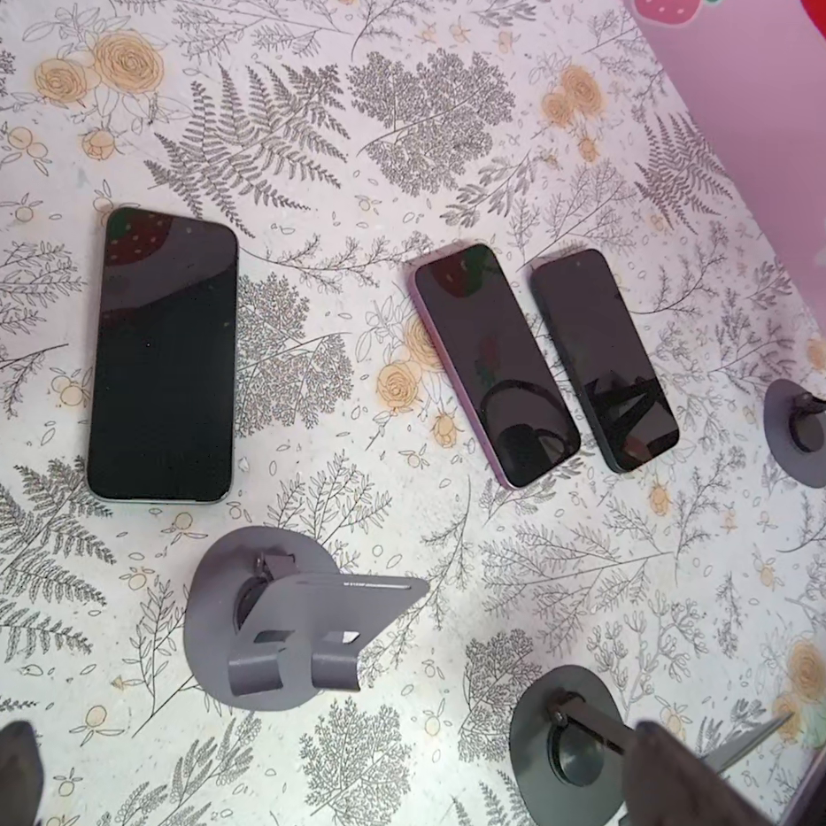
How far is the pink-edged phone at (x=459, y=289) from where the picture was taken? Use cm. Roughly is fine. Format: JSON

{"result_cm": 37}

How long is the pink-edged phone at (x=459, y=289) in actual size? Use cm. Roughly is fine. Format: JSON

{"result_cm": 14}

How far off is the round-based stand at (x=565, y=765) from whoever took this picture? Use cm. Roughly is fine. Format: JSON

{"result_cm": 33}

